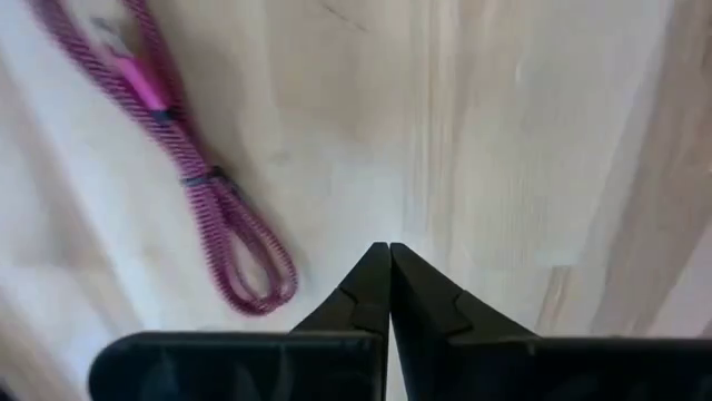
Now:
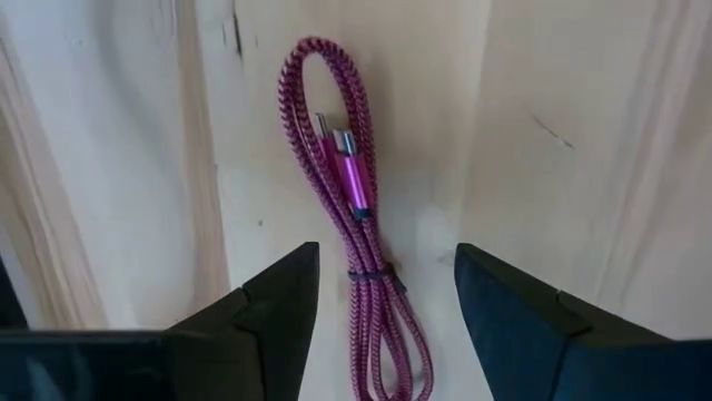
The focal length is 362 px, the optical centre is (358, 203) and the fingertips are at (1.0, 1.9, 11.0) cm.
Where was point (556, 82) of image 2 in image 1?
out of view
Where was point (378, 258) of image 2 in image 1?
[201, 163]
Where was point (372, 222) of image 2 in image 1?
[181, 126]
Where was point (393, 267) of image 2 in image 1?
[224, 171]
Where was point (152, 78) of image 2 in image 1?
out of view
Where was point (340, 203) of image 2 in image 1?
[140, 108]
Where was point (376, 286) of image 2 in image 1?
[211, 191]
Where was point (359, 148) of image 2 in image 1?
[142, 50]
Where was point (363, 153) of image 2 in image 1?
[148, 55]
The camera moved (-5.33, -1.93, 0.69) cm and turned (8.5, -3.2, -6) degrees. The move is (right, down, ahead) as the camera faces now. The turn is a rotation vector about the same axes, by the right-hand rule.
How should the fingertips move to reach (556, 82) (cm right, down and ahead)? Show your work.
Same point in image 1: out of view, so can't triangulate
Estimated depth ≈ 10.6 cm
Right of the camera = (x - centre x) * depth / focal length = (556 - 358) * 10.6 / 362 = 5.8 cm
Down from the camera = (y - centre y) * depth / focal length = (82 - 203) * 10.6 / 362 = -3.5 cm
Offset = (right, down, depth) - fingertips = (5.8, -3.5, 10.6) - (1.0, 1.9, 11.0) = (4.8, -5.4, -0.4) cm
Between the fingers? no
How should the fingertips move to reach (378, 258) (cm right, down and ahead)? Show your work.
Same point in image 1: (201, 163)
Lens distortion: small
With the camera's turn undone = (201, 163) rotated by (-8.5, 3.2, 6) degrees = (228, 202)
Parallax in x = 228 - 378 = -150 px
Pixels from centre = 228 - 358 = -130 px
Depth = (focal length * move right - pixels from centre * move ahead) / parallax = (362 * (-5.33) - (-130) * 0.69) / (-150) = (-1929.46 - (-89.7)) / (-150) = -1839.76 / (-150) = 12.3 cm
Right of the camera = (x - centre x) * depth / focal length = (378 - 358) * 12.3 / 362 = 0.7 cm
Down from the camera = (y - centre y) * depth / focal length = (258 - 203) * 12.3 / 362 = 1.9 cm
Offset = (right, down, depth) - fingertips = (0.7, 1.9, 12.3) - (1.0, 1.9, 11.0) = (-0.3, 0.0, 1.3) cm
Between the fingers? maybe
